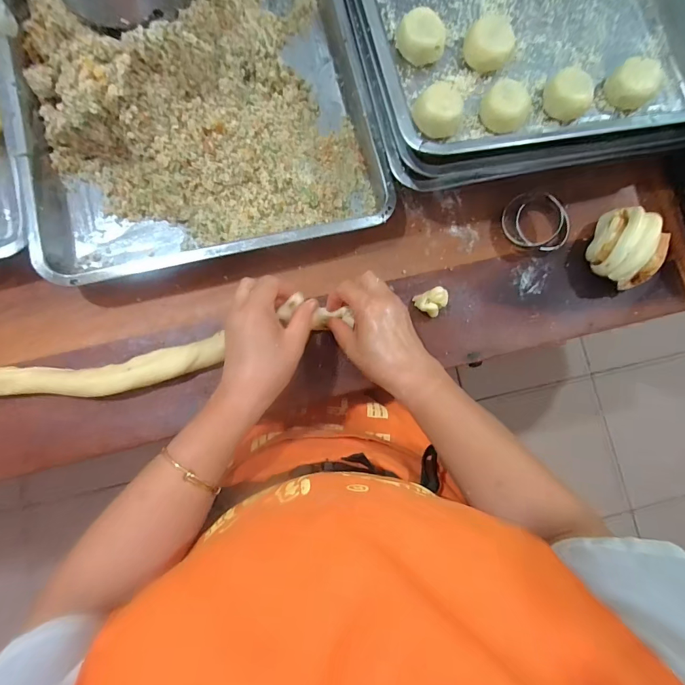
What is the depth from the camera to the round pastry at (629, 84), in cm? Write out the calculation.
Edges: (608, 104), (659, 63)
Actual span across the line of sight ~ 7.5 cm
Span in pixels = sqrt((659 - 608)**2 + (104 - 63)**2) = 65 px
Focal length ~ 380 px
Distance from the camera = focal length * actual span / span in pixels = 380 * 7.5 / 65 = 43.8 cm
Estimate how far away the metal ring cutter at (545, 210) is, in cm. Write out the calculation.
Edges: (500, 222), (570, 222)
Actual span across the line of sight ~ 8.4 cm
Span in pixels = 570 - 500 = 70 px
Distance from the camera = focal length * actual span / span in pixels = 380 * 8.4 / 70 = 45.6 cm
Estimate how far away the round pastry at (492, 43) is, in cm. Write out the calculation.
Edges: (489, 13), (489, 73)
Actual span across the line of sight ~ 6.8 cm
Span in pixels = 73 - 13 = 60 px
Distance from the camera = focal length * actual span / span in pixels = 380 * 6.8 / 60 = 43.1 cm
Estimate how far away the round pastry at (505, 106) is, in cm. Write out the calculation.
Edges: (505, 78), (505, 133)
Actual span across the line of sight ~ 6.0 cm
Span in pixels = 133 - 78 = 55 px
Distance from the camera = focal length * actual span / span in pixels = 380 * 6.0 / 55 = 41.5 cm
